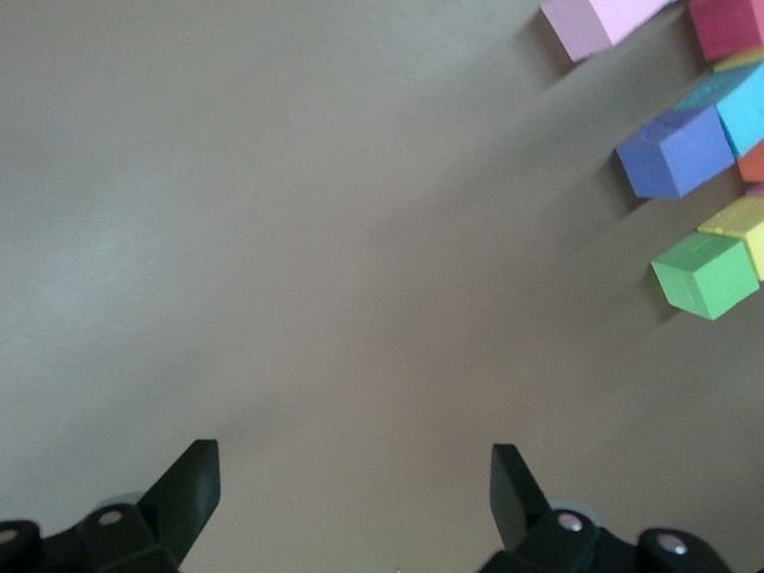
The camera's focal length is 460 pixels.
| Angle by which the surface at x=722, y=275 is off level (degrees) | 1 |
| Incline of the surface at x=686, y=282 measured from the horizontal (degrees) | 90 |
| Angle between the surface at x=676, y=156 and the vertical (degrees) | 88 |
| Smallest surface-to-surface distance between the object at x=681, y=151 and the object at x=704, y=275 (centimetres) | 6.9 |
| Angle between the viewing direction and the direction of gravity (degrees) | 17 |
